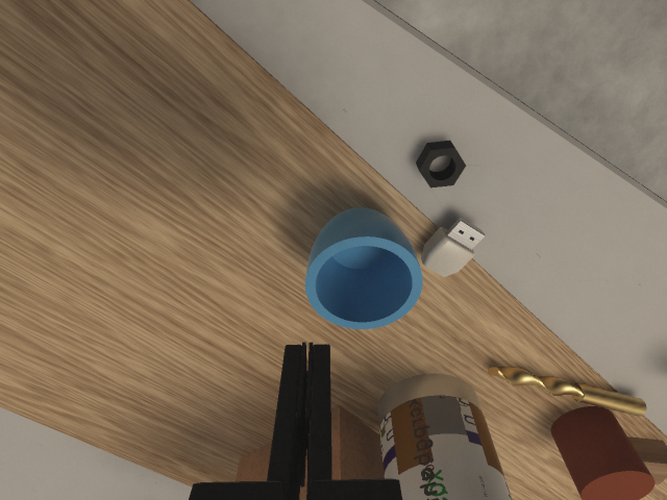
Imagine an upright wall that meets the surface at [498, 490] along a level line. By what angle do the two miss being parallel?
1°
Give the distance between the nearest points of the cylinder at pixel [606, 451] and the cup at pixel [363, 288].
16.0 centimeters
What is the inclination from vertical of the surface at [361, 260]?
90°
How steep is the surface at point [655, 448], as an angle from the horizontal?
90°
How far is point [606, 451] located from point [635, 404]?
3.3 centimeters
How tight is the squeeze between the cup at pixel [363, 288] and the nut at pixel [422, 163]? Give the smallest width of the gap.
2.0 centimeters
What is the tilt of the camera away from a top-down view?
34°
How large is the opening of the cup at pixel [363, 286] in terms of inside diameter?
3.8 centimeters
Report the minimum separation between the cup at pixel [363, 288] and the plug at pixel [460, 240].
0.9 centimeters
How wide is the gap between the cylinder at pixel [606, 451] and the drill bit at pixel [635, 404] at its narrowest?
0.7 centimeters
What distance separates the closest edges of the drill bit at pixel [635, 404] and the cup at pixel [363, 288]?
8.9 centimeters
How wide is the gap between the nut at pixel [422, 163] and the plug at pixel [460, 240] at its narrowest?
1.7 centimeters
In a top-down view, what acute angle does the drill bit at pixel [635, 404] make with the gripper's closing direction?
19°
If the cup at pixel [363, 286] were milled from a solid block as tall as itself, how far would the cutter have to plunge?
3.1 centimeters
